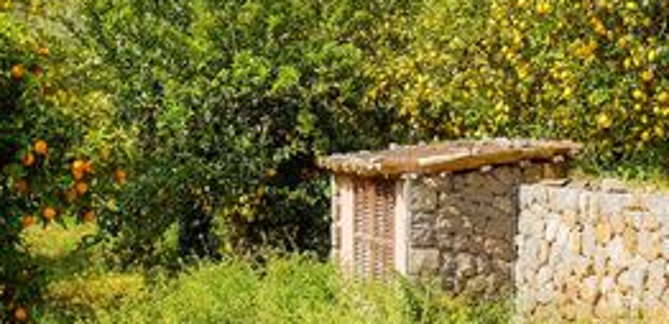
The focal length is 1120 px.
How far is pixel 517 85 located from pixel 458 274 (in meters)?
3.33

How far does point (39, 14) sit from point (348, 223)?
4.63 metres

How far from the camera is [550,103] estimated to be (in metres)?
13.9

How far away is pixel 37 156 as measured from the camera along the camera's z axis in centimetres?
794

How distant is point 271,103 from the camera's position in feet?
53.3

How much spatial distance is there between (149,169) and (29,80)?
7764 mm

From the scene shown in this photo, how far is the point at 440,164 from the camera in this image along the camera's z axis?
11488mm

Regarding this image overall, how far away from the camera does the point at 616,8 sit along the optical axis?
1320 centimetres

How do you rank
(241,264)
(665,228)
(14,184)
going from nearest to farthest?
(14,184) < (665,228) < (241,264)

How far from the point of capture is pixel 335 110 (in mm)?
16638

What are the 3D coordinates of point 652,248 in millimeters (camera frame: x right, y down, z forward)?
(2749, 741, 9917)

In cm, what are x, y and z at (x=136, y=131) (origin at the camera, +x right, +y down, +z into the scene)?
(-282, -44, 1580)

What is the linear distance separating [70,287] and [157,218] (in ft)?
5.13

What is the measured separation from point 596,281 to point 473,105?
4658 mm

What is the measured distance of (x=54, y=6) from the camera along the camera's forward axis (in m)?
17.4

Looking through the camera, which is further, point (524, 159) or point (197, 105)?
point (197, 105)

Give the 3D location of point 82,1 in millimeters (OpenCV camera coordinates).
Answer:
(-4014, -2560, 17505)

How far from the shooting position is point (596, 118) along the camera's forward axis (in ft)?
43.5

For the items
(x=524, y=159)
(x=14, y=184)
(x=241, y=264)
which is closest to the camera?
(x=14, y=184)

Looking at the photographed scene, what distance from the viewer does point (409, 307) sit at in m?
11.1

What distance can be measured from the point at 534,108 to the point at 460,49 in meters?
1.47

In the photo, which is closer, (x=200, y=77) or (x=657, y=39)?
(x=657, y=39)
